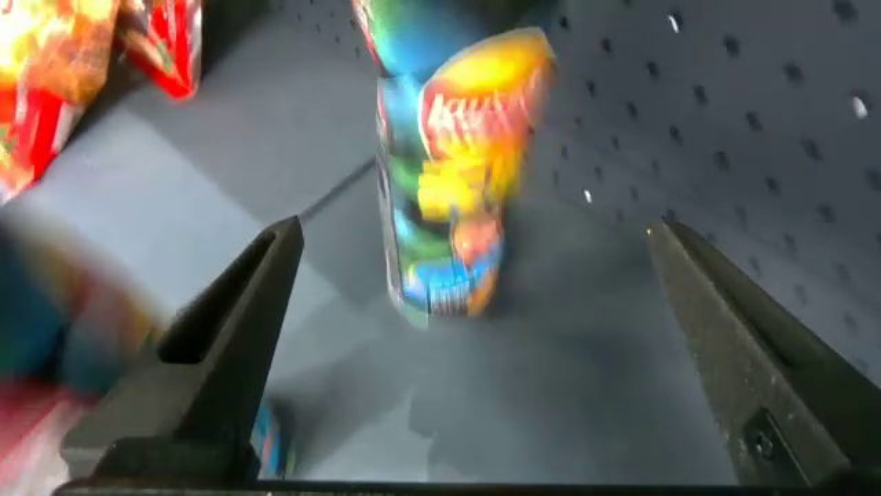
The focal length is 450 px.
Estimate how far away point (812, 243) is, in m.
0.219
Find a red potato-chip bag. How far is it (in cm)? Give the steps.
Location: (160, 22)
Edges: (125, 50), (201, 50)
Size in the image = 201 - 125 = 76 px
Physical size ≈ 5.7 cm
Depth = focal length × physical size / size in the image = 450 × 5.7 / 76 = 33.8 cm
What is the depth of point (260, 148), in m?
0.340
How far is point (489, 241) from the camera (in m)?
0.195
